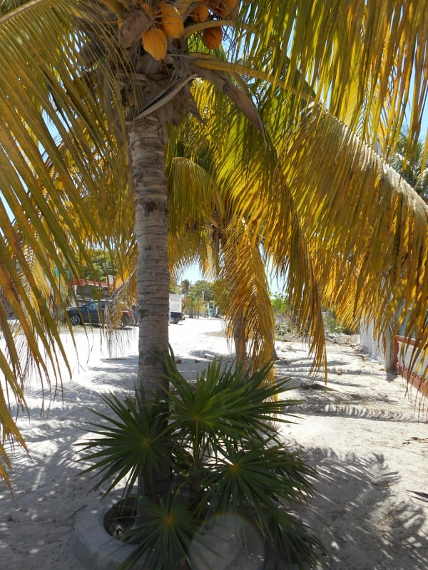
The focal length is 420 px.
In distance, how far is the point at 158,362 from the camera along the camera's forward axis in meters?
3.53

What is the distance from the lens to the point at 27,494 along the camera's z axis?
416cm

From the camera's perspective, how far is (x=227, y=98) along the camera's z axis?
186 inches

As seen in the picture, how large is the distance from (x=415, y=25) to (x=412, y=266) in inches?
69.9

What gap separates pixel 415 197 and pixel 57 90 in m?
2.55

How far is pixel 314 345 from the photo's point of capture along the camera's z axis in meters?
4.77

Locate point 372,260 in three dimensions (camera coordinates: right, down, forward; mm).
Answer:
(1143, -178, 3064)

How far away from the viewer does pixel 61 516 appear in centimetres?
380

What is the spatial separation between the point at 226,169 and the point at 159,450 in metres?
3.42

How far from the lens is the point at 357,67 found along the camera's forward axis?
2.77 metres

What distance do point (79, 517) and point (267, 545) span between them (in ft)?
5.01

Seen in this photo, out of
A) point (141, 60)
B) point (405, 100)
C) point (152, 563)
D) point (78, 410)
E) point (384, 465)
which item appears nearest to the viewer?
point (405, 100)

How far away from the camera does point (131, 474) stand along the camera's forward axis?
9.53 ft

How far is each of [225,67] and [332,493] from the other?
4.27 metres

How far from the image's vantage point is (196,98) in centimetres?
575

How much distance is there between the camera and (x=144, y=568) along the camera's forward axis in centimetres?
269

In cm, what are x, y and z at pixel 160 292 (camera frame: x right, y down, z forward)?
(-46, 6, 360)

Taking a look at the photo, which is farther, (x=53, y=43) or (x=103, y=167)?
(x=103, y=167)

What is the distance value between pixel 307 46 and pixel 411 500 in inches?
174

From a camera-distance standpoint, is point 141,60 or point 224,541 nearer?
point 224,541

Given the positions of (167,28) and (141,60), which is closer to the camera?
(167,28)

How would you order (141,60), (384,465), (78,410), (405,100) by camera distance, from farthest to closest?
(78,410) → (384,465) → (141,60) → (405,100)

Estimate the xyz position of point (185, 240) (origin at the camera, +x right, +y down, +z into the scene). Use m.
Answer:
(-0.56, -0.87, 8.25)
